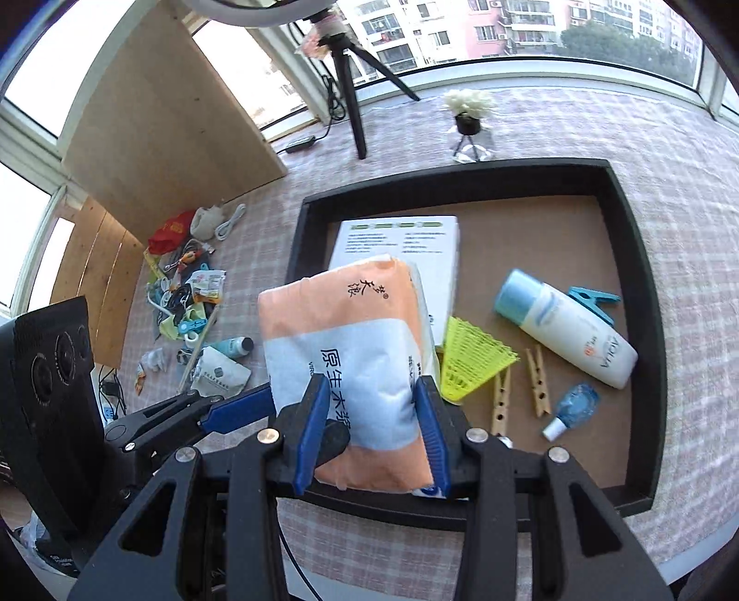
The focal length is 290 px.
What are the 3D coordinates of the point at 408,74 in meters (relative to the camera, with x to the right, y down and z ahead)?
(0.066, -0.397, 0.355)

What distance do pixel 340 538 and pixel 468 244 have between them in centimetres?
32.6

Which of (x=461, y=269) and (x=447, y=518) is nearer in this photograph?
(x=447, y=518)

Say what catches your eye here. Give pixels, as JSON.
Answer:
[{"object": "bench", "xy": [693, 323]}]

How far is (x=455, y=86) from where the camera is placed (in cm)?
33.9

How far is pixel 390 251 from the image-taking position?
249 mm

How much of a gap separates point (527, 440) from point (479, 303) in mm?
128

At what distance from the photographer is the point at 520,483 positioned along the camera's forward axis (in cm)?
6.2

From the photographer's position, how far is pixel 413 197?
0.914 ft

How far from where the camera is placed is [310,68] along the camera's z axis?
32.2 centimetres

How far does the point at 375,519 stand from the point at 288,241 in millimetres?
333

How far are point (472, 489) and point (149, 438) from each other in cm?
17.4

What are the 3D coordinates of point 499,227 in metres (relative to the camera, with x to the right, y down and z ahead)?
(0.127, -0.081, 0.250)

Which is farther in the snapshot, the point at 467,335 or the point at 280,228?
the point at 280,228

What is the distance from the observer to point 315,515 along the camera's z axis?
24.1 centimetres

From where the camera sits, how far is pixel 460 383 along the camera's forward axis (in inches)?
7.92

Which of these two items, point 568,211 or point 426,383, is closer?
point 426,383

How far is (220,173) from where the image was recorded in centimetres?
40.7
